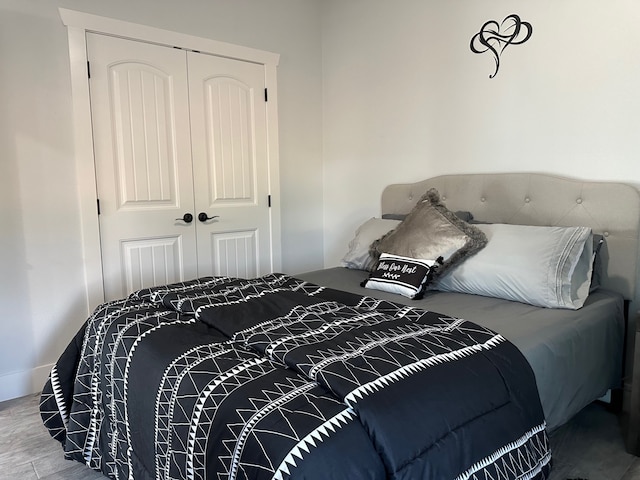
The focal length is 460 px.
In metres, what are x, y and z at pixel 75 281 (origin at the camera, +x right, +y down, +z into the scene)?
(-1.49, 0.25, 2.78)

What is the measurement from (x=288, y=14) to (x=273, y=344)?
3.03m

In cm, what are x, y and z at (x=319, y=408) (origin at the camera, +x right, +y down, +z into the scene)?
(0, 39, 106)

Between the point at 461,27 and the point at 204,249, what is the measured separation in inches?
88.5

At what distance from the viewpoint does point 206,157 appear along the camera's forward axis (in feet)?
10.7

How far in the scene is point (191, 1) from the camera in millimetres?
3084

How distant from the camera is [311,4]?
3.73 meters

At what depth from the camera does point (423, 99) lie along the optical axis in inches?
122

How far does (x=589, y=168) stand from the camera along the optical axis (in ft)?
7.62

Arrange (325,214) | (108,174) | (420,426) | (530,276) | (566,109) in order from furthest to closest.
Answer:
(325,214) > (108,174) > (566,109) > (530,276) > (420,426)

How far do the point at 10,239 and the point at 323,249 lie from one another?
2.31 m

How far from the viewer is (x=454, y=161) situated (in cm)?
293

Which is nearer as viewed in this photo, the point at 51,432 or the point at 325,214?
the point at 51,432

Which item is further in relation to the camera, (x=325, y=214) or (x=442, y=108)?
(x=325, y=214)

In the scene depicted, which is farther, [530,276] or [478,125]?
[478,125]

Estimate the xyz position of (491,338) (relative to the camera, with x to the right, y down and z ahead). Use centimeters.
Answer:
(56, 32, 149)

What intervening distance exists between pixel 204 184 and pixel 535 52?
87.9 inches

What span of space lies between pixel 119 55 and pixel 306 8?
1622 mm

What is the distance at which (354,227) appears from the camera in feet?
12.3

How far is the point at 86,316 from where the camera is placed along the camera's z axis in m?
2.83

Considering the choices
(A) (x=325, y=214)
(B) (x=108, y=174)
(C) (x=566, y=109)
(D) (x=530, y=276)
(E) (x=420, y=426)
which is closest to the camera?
(E) (x=420, y=426)

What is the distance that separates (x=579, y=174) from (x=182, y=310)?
2.07 m

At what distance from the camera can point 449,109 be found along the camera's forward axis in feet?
9.64
